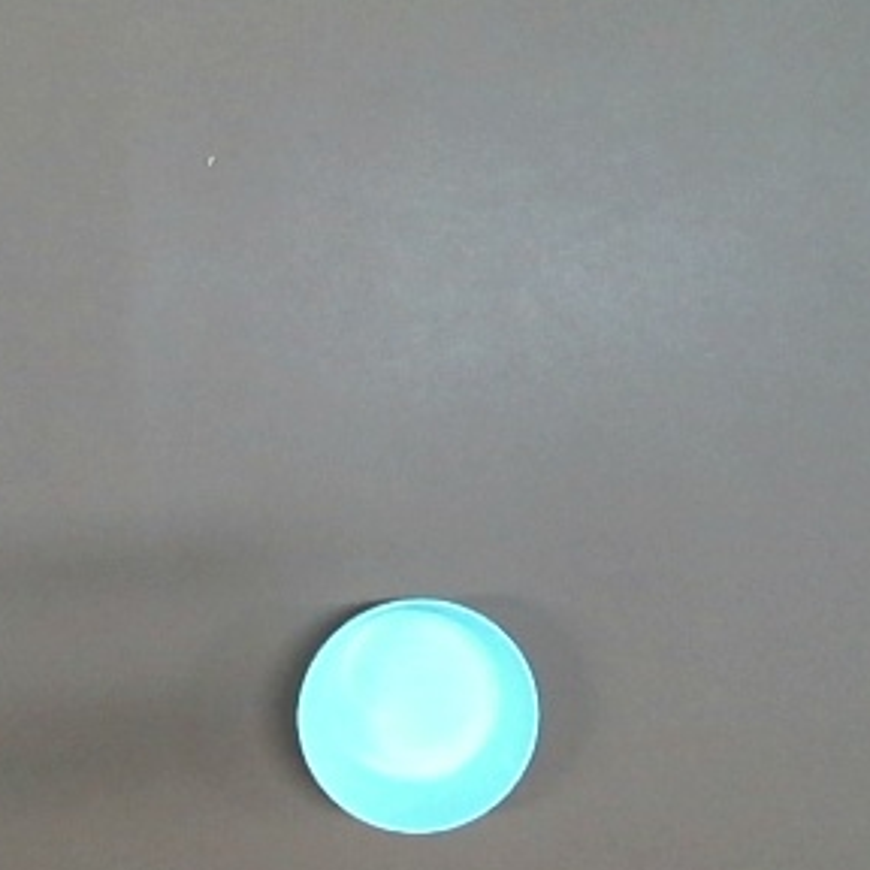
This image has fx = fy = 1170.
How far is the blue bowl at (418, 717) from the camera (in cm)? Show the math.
Actual size ≈ 12.2 cm
Edge pixels: (335, 800), (504, 631)
Apparent size = √((504 − 335)² + (800 − 631)²) = 239 px
Distance from the camera = focal length × actual size / apparent size = 1170 × 12.2 / 239 = 59.7 cm
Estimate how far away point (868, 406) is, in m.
0.590
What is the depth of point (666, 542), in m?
0.603
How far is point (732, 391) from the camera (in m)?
0.591
